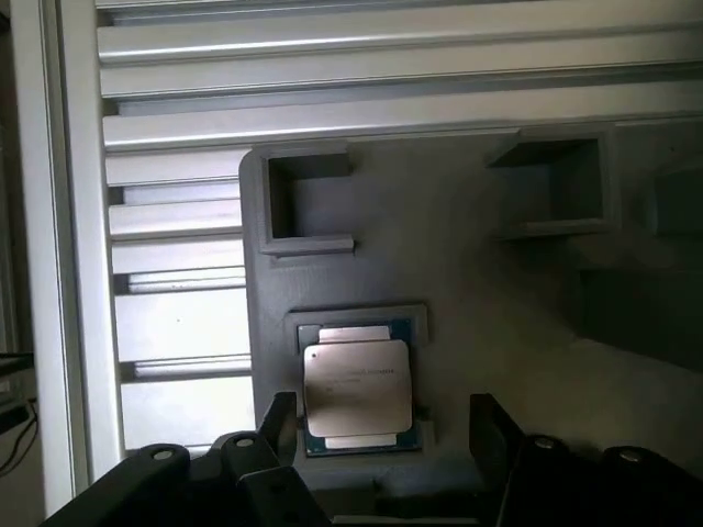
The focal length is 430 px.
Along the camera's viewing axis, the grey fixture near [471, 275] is 18.5 cm out.
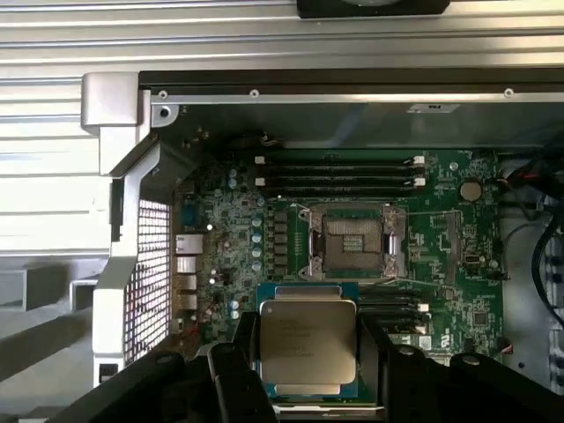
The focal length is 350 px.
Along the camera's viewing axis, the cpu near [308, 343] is 13.8 cm out.
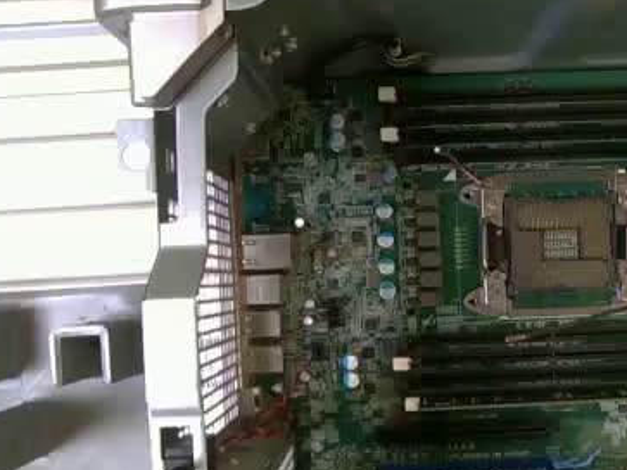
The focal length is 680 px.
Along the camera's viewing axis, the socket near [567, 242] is 34.3 cm out.
